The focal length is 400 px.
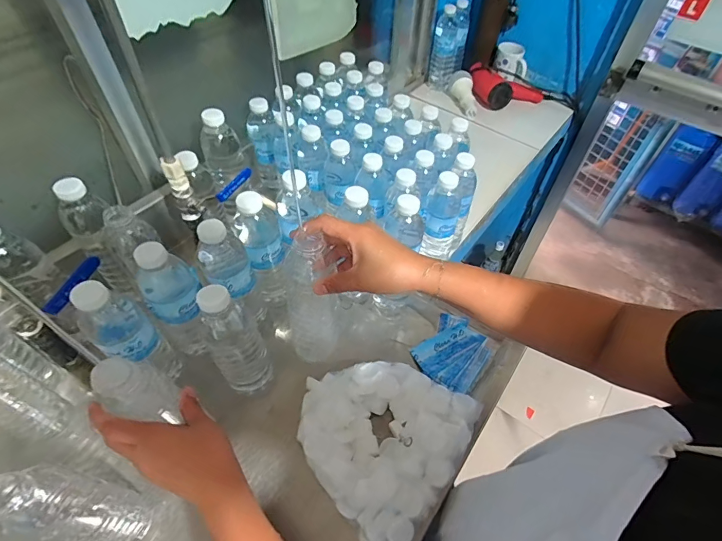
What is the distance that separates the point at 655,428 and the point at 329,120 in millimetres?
646

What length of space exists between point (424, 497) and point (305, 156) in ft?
1.968

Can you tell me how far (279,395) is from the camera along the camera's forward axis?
0.563 meters

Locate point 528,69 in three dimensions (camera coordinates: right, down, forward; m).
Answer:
(0.503, -0.594, 1.186)

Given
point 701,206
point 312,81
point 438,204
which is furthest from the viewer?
point 701,206

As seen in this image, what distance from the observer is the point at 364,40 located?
49.60 inches

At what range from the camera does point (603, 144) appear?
6.111ft

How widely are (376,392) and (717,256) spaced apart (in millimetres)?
2291

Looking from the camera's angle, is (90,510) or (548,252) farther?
(548,252)

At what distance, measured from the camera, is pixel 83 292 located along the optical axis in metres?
0.421

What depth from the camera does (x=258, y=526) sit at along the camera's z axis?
345 millimetres

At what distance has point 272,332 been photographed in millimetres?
653

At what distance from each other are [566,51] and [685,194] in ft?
4.209

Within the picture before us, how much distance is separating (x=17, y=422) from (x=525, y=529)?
22.79 inches

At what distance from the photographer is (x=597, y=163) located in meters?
1.964

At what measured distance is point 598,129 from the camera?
180.2 centimetres

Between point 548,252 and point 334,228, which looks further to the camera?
point 548,252

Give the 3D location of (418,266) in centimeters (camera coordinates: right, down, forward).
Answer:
(6.1, -0.3, 40.9)

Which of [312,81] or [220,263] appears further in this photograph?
[312,81]

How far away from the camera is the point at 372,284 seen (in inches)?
16.04

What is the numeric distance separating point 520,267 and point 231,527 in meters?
1.918

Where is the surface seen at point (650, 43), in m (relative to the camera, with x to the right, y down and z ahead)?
(1.148, -0.892, 1.549)

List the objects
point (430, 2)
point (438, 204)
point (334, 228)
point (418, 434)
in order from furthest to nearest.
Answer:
point (430, 2)
point (438, 204)
point (418, 434)
point (334, 228)
